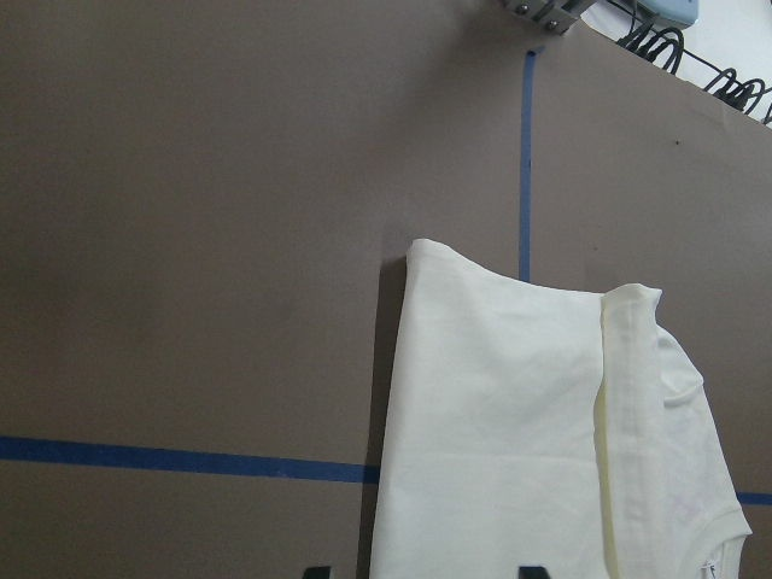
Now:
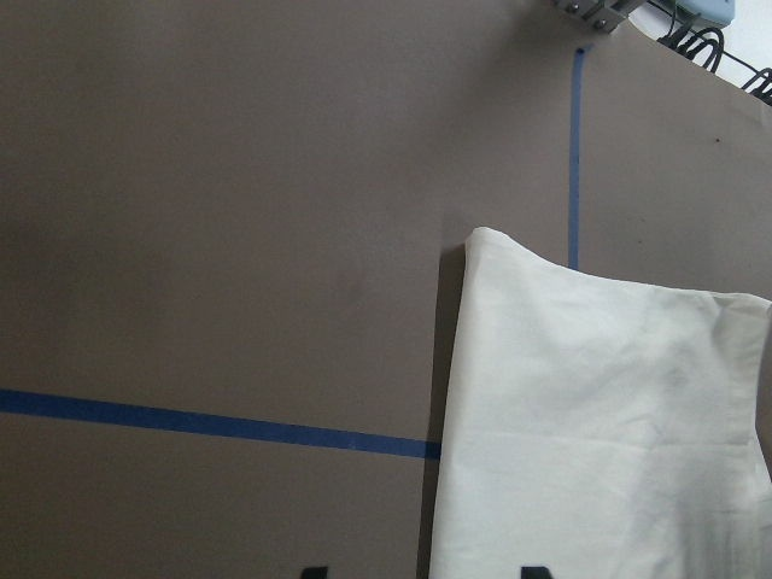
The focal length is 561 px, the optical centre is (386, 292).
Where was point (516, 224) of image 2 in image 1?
[462, 235]
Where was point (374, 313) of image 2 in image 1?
[307, 332]
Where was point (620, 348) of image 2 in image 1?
[573, 359]
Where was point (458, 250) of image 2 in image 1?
[400, 263]
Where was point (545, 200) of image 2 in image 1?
[494, 209]
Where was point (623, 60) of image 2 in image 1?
[576, 62]
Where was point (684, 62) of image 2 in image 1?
[642, 63]
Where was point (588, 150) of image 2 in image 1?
[539, 155]
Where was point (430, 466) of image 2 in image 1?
[368, 492]
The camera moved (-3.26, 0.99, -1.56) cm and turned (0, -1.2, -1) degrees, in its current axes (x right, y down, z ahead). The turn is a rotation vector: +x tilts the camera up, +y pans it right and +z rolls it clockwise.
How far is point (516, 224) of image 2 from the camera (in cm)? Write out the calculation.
Same point in image 1: (462, 235)
Lens distortion: small
Corrected for the turn = (462, 235) rotated by (0, 1.2, 1) degrees = (475, 236)
Shift in x = 475 - 516 = -41 px
Pixels from centre = 475 - 386 = 89 px
Depth = (focal length · move right - pixels from centre · move ahead) / shift = (561 · (-3.26) - 89 · (-1.56)) / (-41) = (-1828.86 - (-138.84)) / (-41) = -1690.02 / (-41) = 41.2 cm
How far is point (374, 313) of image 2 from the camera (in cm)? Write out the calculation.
Same point in image 1: (307, 332)
Lens distortion: small
Corrected for the turn = (307, 332) rotated by (0, 1.2, 1) degrees = (318, 331)
Shift in x = 318 - 374 = -56 px
Pixels from centre = 318 - 386 = -68 px
Depth = (focal length · move right - pixels from centre · move ahead) / shift = (561 · (-3.26) - (-68) · (-1.56)) / (-56) = (-1828.86 - 106.08) / (-56) = -1934.94 / (-56) = 34.6 cm
